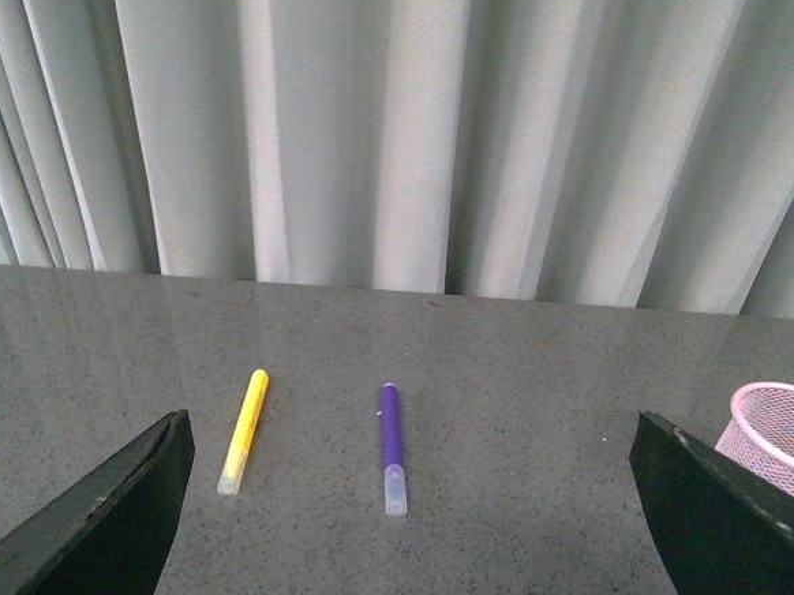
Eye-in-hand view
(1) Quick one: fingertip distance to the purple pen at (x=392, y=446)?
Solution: 0.342 meters
